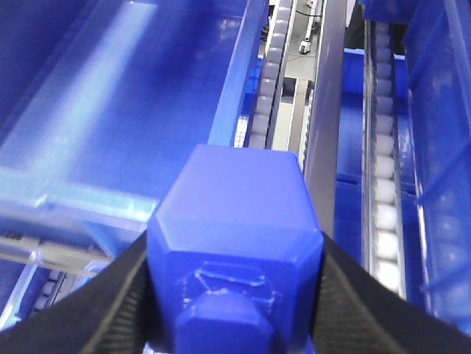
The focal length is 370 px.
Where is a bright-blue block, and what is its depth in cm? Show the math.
Location: (235, 221)
Opposite edges: (147, 249), (323, 249)
Size in pixels = 323 - 147 = 176 px
Real size ≈ 4.3 cm
Depth = focal length · real size / size in pixels = 370 · 4.3 / 176 = 9.0 cm
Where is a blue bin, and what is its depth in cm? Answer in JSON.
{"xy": [132, 96], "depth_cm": 52.5}
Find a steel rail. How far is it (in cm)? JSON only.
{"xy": [324, 110], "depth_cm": 47.6}
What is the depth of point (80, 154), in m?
0.47
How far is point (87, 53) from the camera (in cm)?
57.2
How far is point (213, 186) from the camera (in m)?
0.10
